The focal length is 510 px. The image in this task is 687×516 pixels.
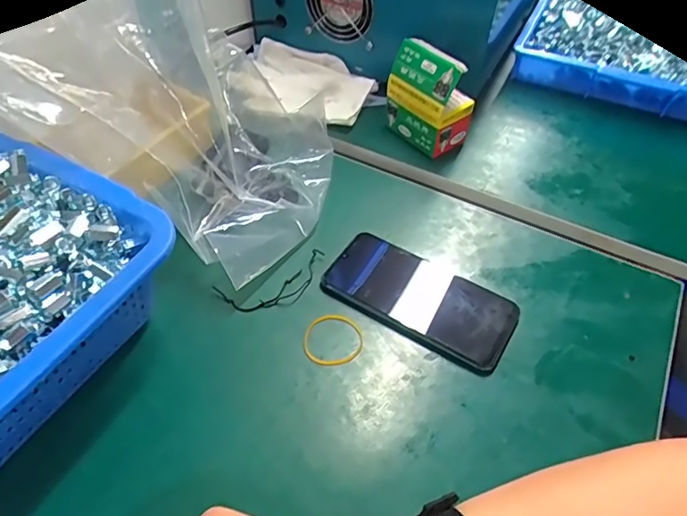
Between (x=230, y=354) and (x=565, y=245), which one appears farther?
(x=565, y=245)

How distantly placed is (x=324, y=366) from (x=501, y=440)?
0.448 feet

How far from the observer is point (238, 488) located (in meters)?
0.33

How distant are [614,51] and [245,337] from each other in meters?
0.59

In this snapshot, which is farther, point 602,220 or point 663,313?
point 602,220

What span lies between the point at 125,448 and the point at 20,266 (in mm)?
138

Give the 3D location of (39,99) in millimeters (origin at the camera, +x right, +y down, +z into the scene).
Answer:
(-222, -116, 373)

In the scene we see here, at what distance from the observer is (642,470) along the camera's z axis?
276 millimetres

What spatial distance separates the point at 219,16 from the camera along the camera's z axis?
2.158 ft

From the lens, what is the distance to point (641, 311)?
1.396 feet

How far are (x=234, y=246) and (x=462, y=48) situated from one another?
0.35 meters

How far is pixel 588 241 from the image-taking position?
0.48 metres

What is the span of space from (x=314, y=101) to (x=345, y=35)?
10.9 centimetres

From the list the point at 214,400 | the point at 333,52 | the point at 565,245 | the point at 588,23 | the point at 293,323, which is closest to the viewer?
the point at 214,400

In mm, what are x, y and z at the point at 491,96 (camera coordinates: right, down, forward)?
(183, -200, 632)

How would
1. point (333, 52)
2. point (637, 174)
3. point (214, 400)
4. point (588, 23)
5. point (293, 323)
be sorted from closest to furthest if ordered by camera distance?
point (214, 400) → point (293, 323) → point (637, 174) → point (333, 52) → point (588, 23)

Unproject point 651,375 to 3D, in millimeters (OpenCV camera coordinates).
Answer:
(227, 87, 376)

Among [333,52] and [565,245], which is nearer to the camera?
[565,245]

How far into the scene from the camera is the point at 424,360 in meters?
0.39

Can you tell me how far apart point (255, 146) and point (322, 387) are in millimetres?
261

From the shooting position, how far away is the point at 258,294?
1.399 feet

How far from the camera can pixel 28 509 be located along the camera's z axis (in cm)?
32.0

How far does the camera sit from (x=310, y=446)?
352 millimetres
